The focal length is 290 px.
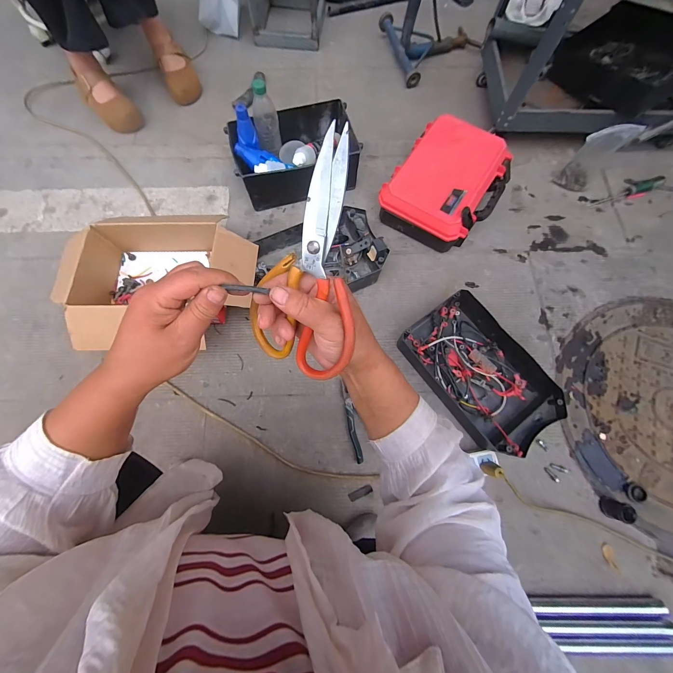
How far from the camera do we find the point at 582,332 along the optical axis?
778 mm

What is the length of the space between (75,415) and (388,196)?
0.773m

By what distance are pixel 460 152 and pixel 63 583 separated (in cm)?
103.2

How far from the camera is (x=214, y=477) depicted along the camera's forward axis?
0.429 m

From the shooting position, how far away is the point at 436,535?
0.264 meters

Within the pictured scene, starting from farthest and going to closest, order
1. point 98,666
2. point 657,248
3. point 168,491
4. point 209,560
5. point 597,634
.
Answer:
point 657,248, point 597,634, point 168,491, point 209,560, point 98,666

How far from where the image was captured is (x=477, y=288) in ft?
2.626

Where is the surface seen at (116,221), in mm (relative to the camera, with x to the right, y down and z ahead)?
(-571, -299, 745)

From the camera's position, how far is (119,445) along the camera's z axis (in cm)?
25.8

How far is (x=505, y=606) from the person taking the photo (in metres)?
0.201

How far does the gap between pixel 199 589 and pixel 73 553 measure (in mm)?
92

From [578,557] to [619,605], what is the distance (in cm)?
12.3

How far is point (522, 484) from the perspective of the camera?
68.4 cm

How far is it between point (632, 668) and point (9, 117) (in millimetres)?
2277

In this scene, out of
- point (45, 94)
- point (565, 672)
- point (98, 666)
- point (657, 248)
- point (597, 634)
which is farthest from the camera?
point (45, 94)

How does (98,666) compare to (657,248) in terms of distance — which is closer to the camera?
(98,666)

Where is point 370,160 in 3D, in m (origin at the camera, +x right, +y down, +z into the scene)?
(0.108, -0.568, 0.923)

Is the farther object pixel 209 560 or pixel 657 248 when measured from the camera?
pixel 657 248

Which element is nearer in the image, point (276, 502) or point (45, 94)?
point (276, 502)

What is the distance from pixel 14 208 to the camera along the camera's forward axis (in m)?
0.861

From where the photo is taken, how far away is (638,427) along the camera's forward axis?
0.729 m

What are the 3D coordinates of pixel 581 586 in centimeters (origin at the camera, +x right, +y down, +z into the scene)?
(52.6, 53.7, 61.5)

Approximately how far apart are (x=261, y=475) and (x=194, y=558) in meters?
0.441
